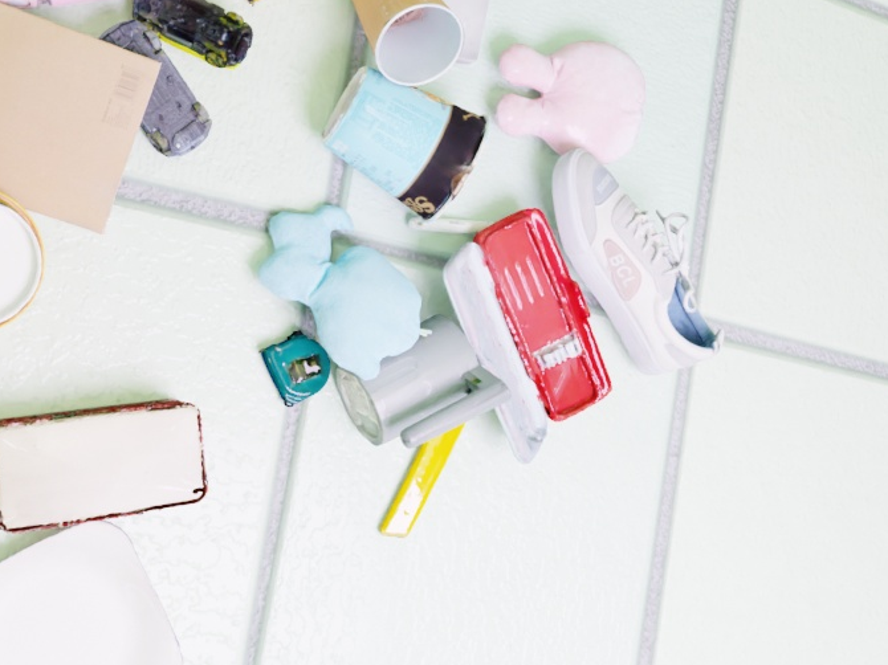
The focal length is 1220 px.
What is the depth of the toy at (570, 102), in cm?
116.0
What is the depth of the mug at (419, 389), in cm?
104.6
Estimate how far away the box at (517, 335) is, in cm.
111.2
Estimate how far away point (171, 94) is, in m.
0.996
